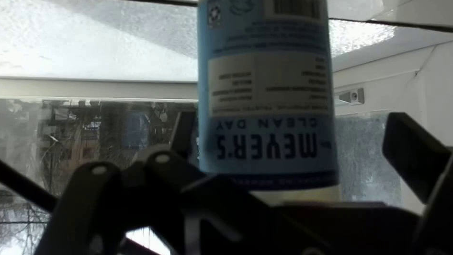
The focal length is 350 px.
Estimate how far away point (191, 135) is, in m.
0.135
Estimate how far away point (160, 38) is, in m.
0.281
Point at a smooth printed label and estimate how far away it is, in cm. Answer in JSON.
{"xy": [265, 103], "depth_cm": 14.0}
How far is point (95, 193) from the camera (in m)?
0.096
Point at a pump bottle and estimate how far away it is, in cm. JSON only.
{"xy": [265, 55], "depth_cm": 14.4}
